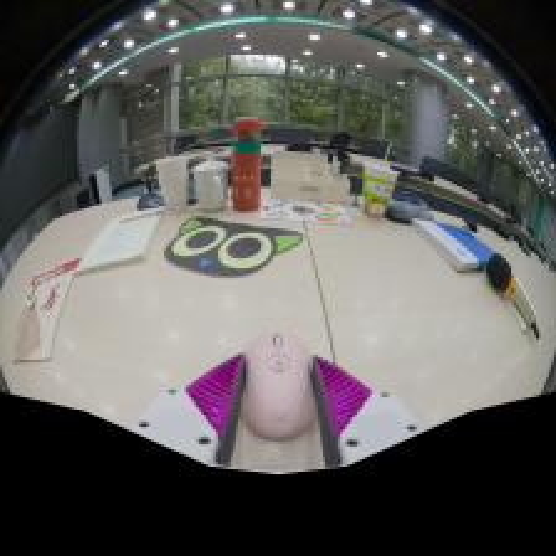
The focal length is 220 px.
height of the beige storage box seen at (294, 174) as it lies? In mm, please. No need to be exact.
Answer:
102 millimetres.
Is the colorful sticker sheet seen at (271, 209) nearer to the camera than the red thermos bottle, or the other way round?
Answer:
The red thermos bottle.
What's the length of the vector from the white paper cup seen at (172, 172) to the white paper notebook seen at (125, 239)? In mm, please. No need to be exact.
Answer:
180 millimetres.
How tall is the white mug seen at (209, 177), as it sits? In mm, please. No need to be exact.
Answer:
108 millimetres.
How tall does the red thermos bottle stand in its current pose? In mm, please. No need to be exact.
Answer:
201 millimetres.
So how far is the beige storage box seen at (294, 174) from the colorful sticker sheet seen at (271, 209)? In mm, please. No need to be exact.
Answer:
160 millimetres.
